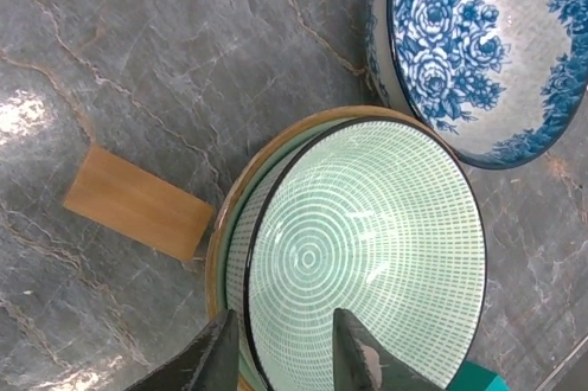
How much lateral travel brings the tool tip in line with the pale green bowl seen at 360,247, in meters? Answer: The side-to-side move that centers the gripper on the pale green bowl seen at 360,247 is 0.033 m right.
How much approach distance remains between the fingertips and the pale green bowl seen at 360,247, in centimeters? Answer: Measured along the approach axis, the fingertips are short of the pale green bowl seen at 360,247 by 6.5 cm.
